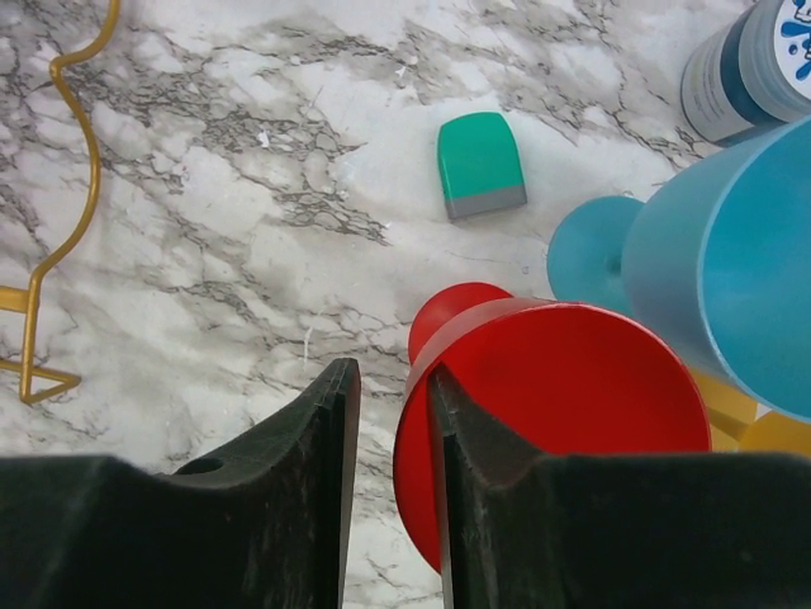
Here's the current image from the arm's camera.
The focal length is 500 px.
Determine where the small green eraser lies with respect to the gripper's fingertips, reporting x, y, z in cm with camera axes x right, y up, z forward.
4.1, 10.2, 11.2
